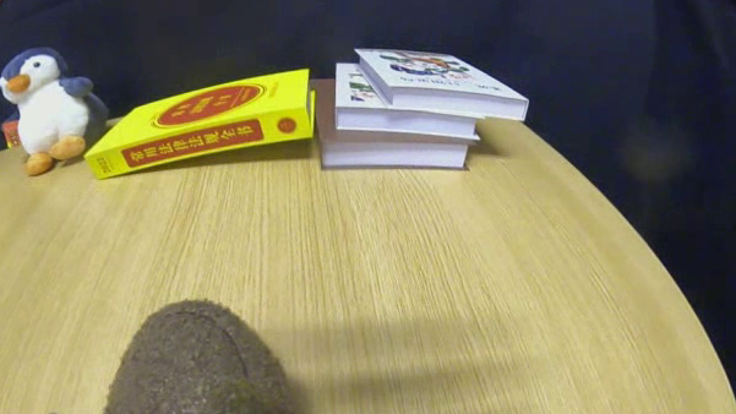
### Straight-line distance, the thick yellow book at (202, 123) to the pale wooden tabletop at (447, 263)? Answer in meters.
0.288 m.

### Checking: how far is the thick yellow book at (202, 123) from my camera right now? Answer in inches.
15.4 in.

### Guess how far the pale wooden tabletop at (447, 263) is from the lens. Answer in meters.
0.290 m.

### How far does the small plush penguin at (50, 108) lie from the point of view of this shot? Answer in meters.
0.424 m.

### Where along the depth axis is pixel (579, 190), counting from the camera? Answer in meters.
0.421 m.

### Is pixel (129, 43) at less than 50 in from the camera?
Yep.

